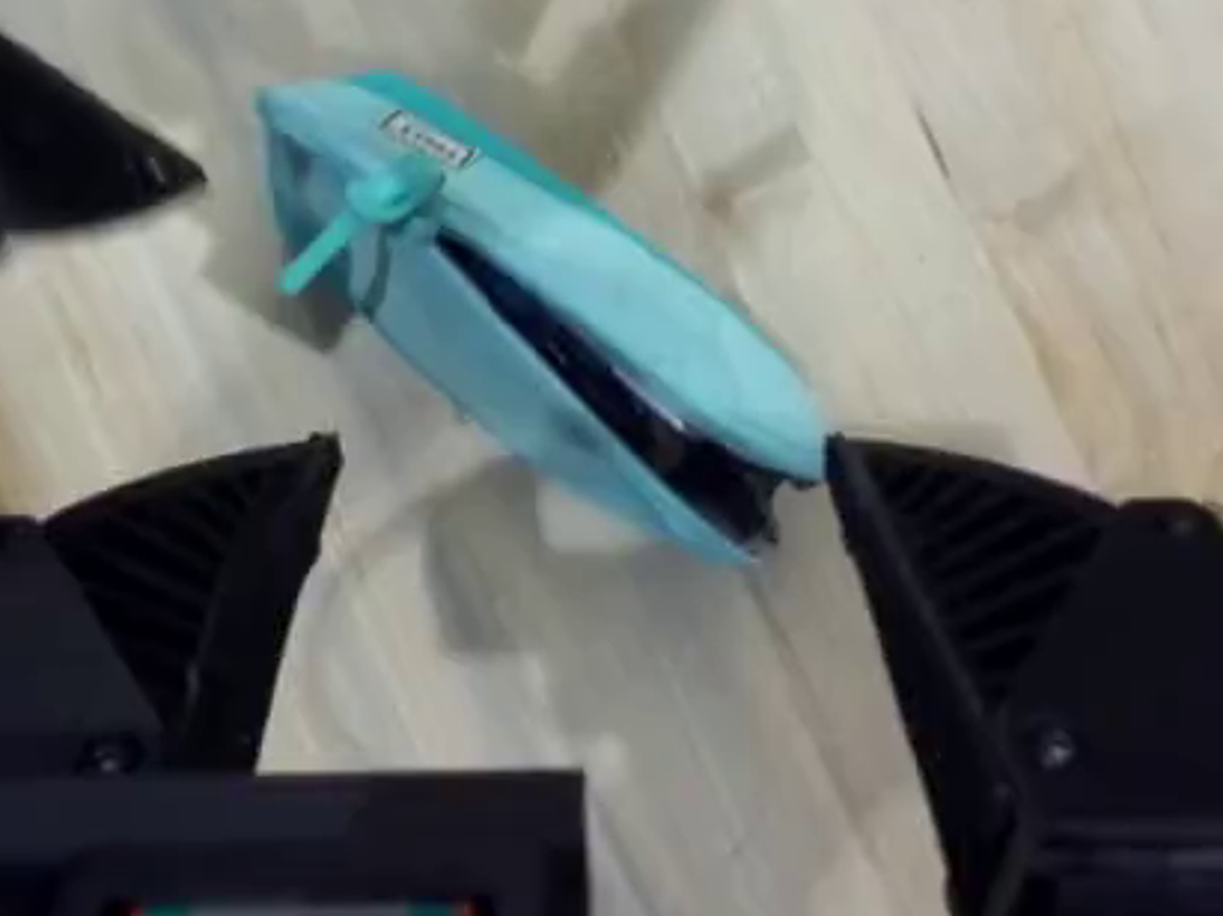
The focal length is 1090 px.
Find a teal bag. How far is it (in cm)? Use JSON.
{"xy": [575, 340], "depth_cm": 35.7}
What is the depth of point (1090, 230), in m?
0.418
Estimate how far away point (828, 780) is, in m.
0.425
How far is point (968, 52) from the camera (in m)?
0.420
